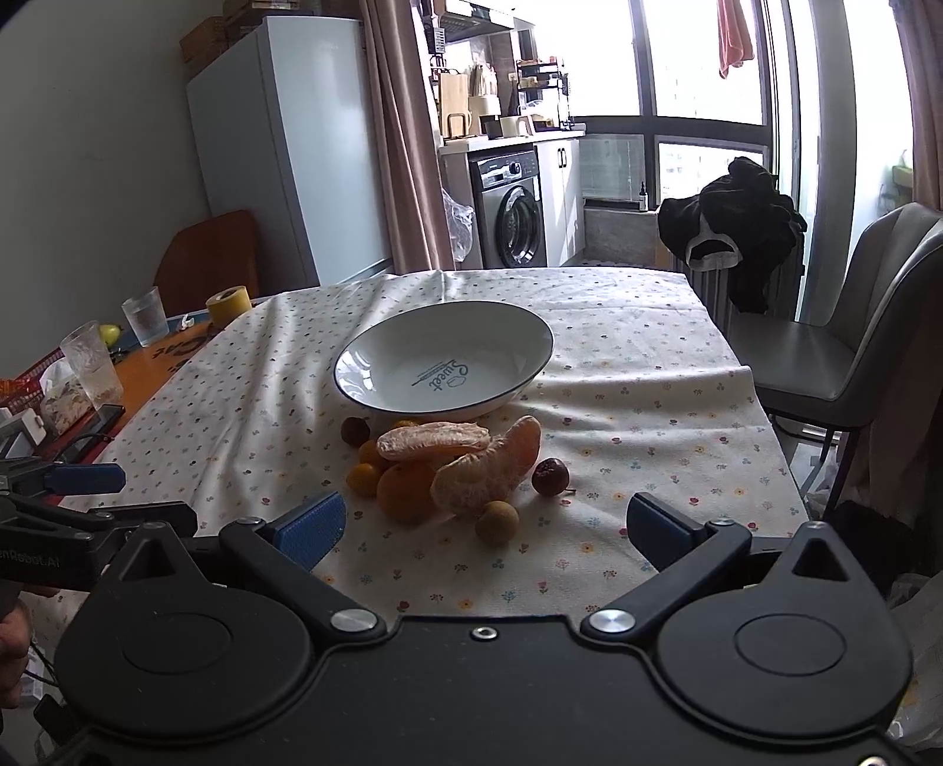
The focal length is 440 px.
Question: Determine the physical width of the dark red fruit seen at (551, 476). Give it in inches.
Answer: 1.0

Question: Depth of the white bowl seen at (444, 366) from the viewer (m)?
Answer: 0.440

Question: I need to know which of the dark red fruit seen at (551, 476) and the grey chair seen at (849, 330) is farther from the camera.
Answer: grey chair

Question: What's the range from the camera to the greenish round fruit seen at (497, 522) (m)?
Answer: 0.254

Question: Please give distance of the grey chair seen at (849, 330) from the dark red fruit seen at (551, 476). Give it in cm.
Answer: 115.1

